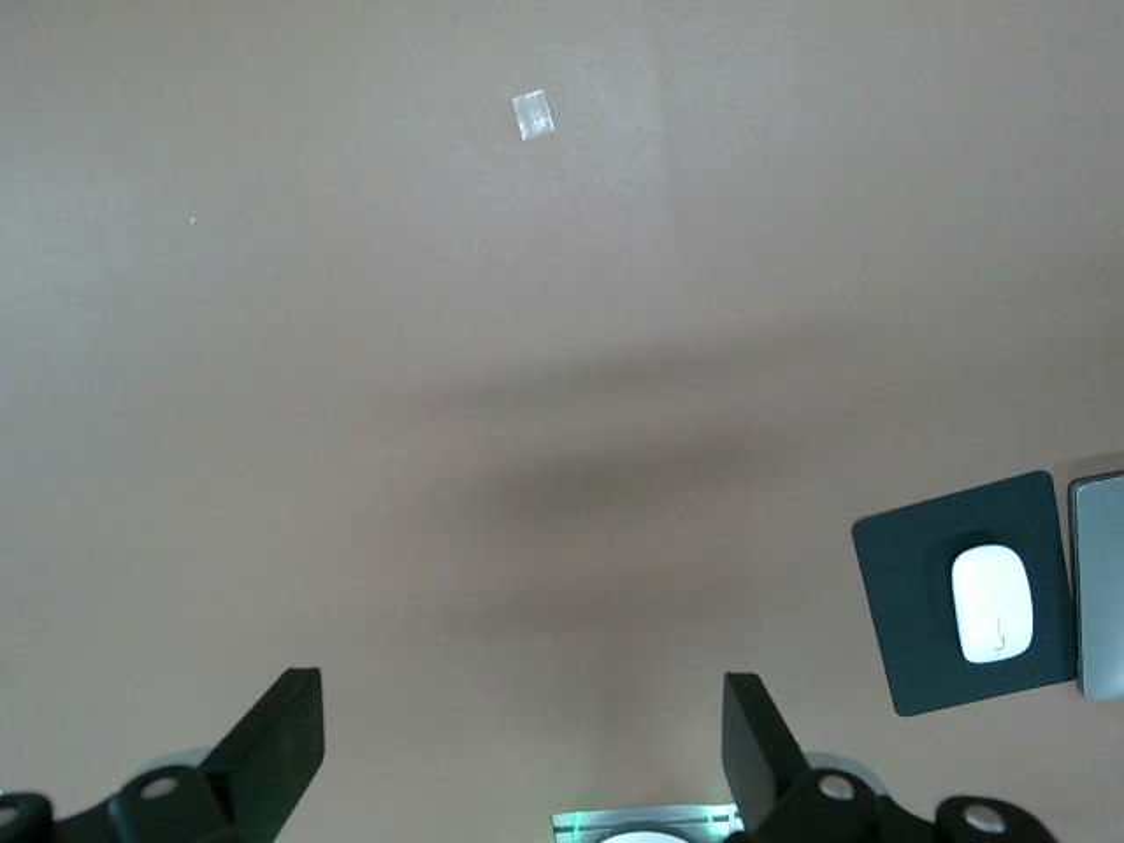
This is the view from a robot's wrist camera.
- What does the mouse measure across in m? Just the number.
= 0.058
- please estimate depth for the mouse
(in m) Just the number.
= 0.566
